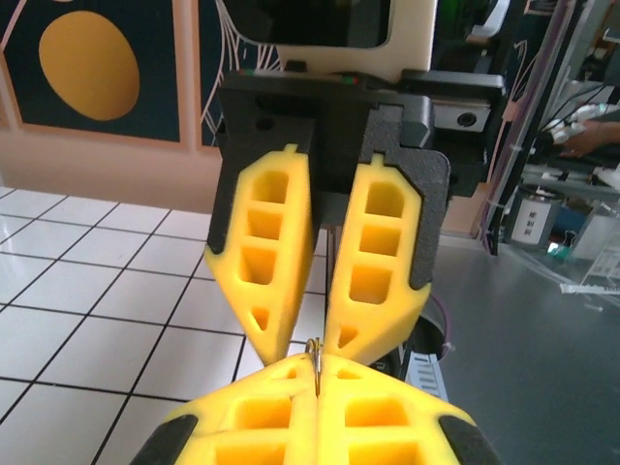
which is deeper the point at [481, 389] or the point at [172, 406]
the point at [481, 389]
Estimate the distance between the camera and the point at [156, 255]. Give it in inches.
~23.6 inches
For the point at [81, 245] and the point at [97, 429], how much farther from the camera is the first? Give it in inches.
~9.6 inches
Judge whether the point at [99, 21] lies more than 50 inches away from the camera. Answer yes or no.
no
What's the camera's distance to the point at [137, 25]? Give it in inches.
~25.1 inches
